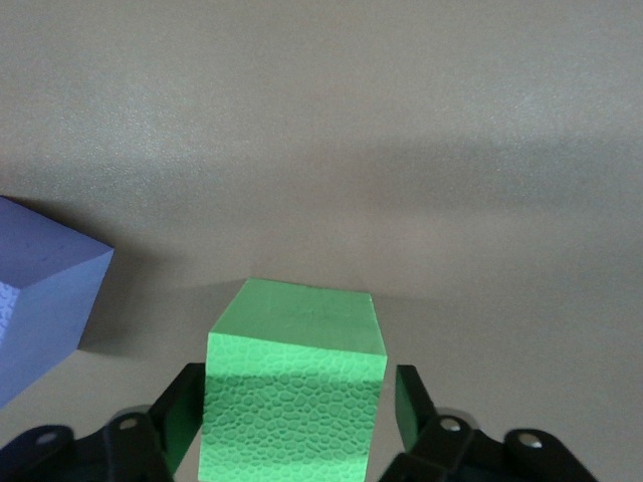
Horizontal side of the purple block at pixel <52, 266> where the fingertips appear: right
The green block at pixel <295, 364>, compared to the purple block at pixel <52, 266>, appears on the right side in the image.
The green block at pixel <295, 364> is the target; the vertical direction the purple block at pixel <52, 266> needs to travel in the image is down.
